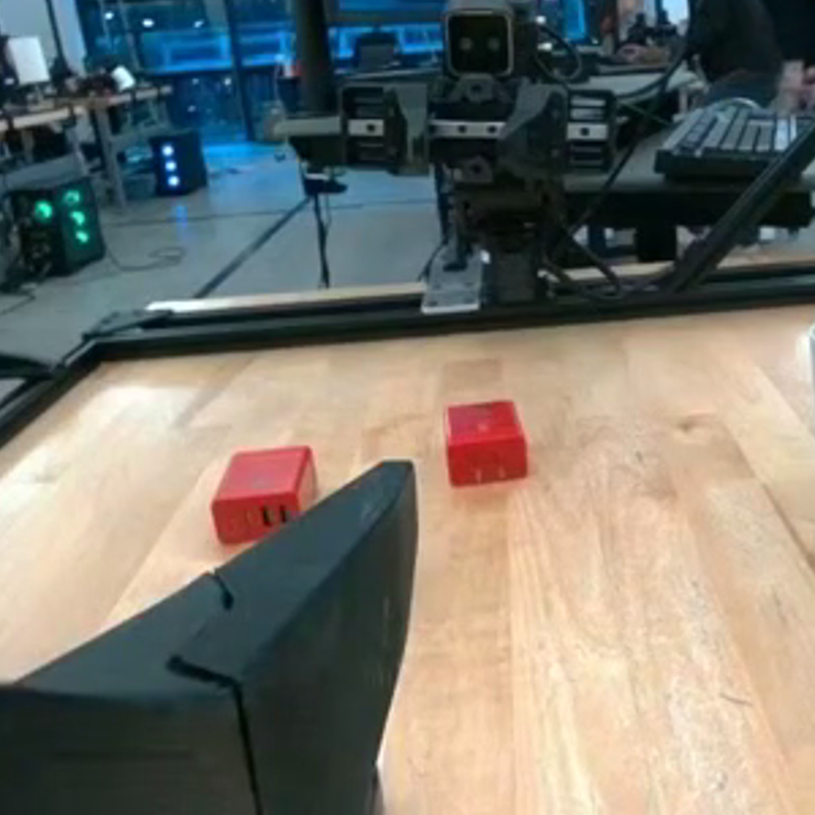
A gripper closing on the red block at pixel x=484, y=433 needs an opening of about 4.4cm.
